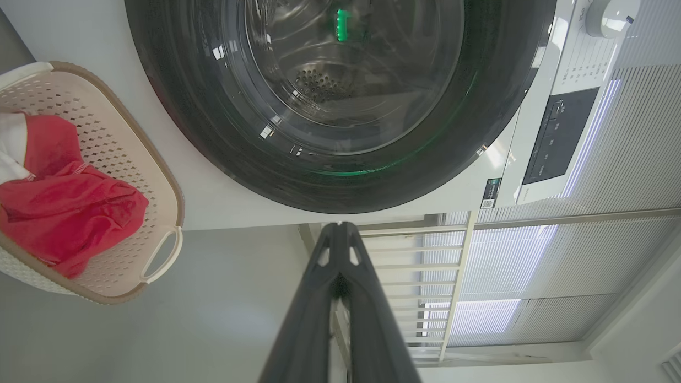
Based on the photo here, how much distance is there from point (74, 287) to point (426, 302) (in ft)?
7.018

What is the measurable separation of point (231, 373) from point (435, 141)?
33.77 inches

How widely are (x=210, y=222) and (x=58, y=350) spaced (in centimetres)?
27.7

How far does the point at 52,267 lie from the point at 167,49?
29.3 cm

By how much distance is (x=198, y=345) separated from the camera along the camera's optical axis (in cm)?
65.7

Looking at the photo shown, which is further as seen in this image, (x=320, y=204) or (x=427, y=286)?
(x=427, y=286)

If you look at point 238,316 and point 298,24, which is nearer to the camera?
point 298,24

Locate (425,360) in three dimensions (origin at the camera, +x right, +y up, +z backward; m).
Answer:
(0.786, -1.557, -2.487)

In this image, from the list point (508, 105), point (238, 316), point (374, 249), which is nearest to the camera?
point (508, 105)

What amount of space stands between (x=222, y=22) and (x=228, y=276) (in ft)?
2.321

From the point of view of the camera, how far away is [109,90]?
347mm

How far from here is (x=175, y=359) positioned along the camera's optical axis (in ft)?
1.896

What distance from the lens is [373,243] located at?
1777mm

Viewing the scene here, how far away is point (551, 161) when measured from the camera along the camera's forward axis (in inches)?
16.58

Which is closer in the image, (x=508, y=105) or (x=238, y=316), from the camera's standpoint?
(x=508, y=105)

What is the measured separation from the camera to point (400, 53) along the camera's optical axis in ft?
1.147

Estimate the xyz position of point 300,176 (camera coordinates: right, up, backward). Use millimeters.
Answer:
(-60, 22, -410)

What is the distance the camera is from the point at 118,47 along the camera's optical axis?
337 millimetres

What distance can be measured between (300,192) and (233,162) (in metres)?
0.106

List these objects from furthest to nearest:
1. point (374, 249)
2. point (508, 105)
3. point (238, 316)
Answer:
point (374, 249) → point (238, 316) → point (508, 105)

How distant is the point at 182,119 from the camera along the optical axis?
0.359 m

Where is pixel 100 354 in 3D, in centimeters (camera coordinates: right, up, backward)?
(-38.9, -26.5, -41.8)

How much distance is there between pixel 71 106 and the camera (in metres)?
0.340
